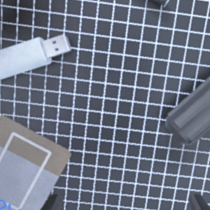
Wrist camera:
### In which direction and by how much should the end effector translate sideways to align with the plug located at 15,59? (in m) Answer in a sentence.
Laterally, the plug located at 15,59 lies away from the gripper tips by 0.054 m left.

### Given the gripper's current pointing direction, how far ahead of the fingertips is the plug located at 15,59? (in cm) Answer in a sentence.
In the gripper's forward direction, the gap from the tips to the plug located at 15,59 measures 1.4 cm.

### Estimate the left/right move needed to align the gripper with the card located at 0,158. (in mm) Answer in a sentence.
The side offset from the fingertips to the card located at 0,158 works out to 72 mm left.

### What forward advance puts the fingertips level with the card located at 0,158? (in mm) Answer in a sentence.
The fingertips would draw even with the card located at 0,158 after a forward move of 24 mm.

